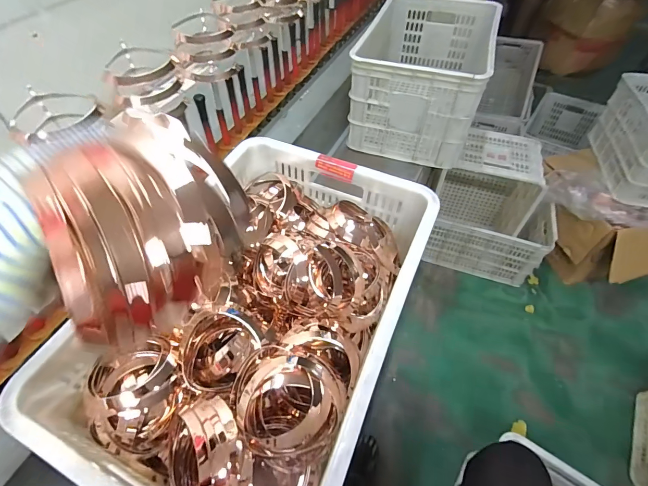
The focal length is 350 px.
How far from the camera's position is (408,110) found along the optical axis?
3.141 ft

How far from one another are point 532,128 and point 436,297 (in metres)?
1.347

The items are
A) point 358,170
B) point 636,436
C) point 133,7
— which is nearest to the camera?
point 358,170

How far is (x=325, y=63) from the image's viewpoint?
1.119m

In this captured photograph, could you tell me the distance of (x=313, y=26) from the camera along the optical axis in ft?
3.404

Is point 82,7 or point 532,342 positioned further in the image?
point 532,342

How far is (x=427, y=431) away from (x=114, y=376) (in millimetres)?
1118

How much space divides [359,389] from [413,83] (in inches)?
31.00

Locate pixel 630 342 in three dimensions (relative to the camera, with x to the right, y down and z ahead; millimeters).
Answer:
(1151, 376, 1374)

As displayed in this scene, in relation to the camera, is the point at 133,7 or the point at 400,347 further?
the point at 400,347

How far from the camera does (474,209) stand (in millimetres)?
1719

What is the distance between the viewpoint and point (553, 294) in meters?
1.604

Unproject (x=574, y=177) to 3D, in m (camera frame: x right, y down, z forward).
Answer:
(0.965, -0.253, 1.403)

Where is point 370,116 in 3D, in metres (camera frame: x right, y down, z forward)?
(0.131, -0.359, 1.009)

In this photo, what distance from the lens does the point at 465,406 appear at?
1257 millimetres

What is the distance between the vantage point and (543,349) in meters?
1.365

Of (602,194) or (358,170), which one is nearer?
(358,170)

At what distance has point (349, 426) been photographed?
35.9 centimetres

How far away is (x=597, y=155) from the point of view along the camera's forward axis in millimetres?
1519

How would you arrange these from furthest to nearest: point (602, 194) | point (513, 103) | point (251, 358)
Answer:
point (513, 103) → point (602, 194) → point (251, 358)

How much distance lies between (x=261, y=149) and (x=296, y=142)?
0.255 metres

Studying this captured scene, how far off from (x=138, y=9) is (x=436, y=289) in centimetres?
150.3

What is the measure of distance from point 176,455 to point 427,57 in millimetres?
1385
